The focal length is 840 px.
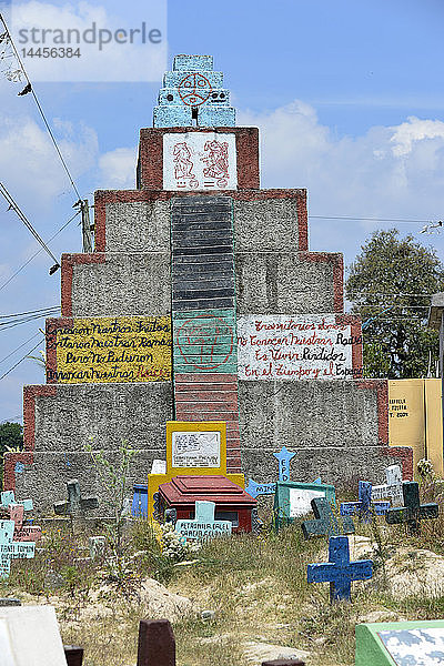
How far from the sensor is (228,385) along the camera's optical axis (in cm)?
2203

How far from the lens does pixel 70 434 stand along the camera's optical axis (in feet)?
70.4

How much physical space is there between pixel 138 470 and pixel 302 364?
5.10m

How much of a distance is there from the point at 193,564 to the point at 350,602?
356 centimetres

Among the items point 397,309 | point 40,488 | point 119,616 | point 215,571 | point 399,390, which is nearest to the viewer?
point 119,616

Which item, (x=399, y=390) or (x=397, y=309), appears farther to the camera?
(x=397, y=309)

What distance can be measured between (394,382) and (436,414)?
6.36 ft

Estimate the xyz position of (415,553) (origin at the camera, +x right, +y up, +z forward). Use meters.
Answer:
(2.90, -3.30, 12.61)

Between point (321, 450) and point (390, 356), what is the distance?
2197 centimetres

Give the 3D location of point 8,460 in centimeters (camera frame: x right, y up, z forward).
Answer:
(-536, -319, 2112)

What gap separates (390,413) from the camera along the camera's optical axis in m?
31.5

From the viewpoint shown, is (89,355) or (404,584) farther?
(89,355)

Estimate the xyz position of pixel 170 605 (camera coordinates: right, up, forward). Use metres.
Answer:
(-0.70, -3.69, 11.41)

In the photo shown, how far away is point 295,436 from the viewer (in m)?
21.9

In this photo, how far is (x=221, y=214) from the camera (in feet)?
76.6

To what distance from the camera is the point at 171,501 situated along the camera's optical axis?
1619cm

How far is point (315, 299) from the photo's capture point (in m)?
22.8

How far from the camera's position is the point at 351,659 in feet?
28.1

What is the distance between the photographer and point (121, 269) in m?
22.8

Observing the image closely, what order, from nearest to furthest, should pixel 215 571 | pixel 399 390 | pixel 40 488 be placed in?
pixel 215 571 < pixel 40 488 < pixel 399 390

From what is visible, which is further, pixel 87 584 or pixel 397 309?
pixel 397 309

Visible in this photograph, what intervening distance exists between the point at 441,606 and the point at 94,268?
14.7 m

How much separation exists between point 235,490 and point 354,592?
6175 mm
